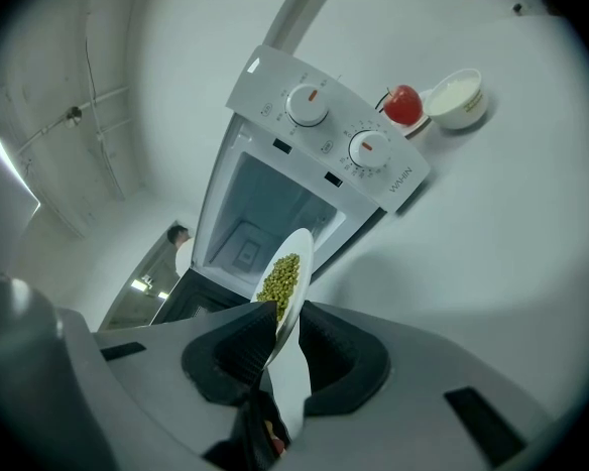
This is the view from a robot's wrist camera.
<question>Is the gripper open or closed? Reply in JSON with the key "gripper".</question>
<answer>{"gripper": "closed"}</answer>
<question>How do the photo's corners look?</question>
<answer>Dark, with rounded fisheye vignetting.</answer>
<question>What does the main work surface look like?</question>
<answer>It is a plain, smooth white surface.</answer>
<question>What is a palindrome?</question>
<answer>A palindrome is a word or phrase that reads the same forwards and backwards.</answer>
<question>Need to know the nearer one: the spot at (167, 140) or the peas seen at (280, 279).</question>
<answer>the peas seen at (280, 279)</answer>
